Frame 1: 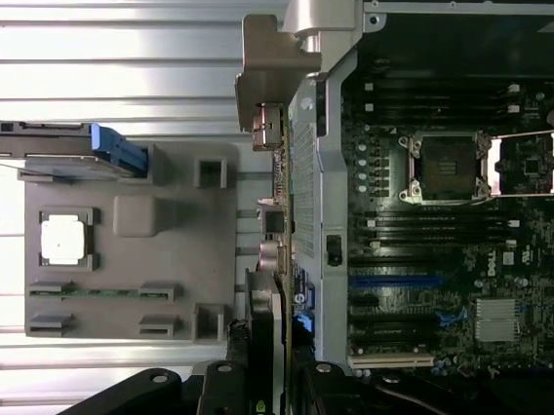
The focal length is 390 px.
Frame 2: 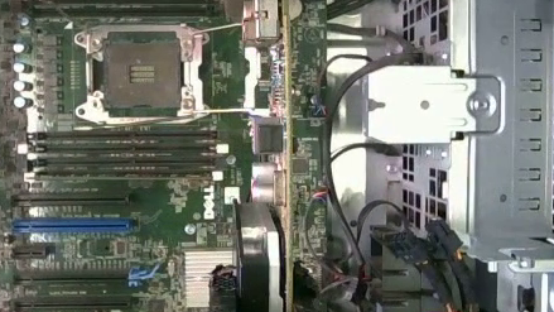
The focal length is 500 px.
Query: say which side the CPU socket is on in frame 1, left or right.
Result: right
